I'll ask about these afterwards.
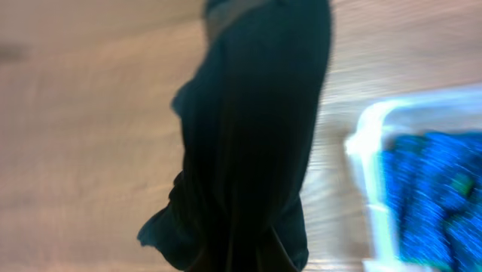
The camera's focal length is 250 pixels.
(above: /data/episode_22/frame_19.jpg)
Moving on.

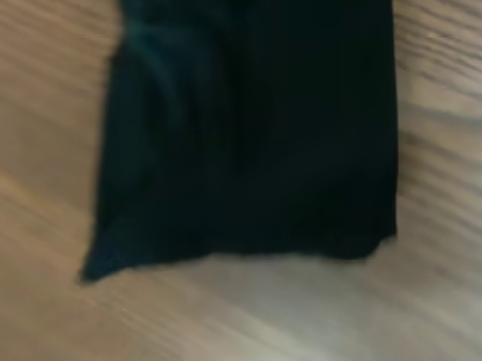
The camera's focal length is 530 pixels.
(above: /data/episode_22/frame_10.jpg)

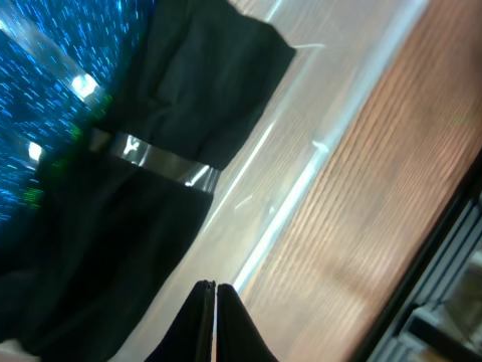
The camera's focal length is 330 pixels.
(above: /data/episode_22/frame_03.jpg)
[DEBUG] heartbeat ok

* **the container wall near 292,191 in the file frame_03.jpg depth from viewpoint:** 30 centimeters
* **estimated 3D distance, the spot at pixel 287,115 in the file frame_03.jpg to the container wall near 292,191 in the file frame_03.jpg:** 7 centimeters
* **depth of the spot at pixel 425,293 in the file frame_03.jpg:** 38 centimeters
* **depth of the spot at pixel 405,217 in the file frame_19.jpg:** 29 centimeters
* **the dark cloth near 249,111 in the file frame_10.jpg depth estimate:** 21 centimeters
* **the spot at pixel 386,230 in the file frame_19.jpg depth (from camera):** 31 centimeters
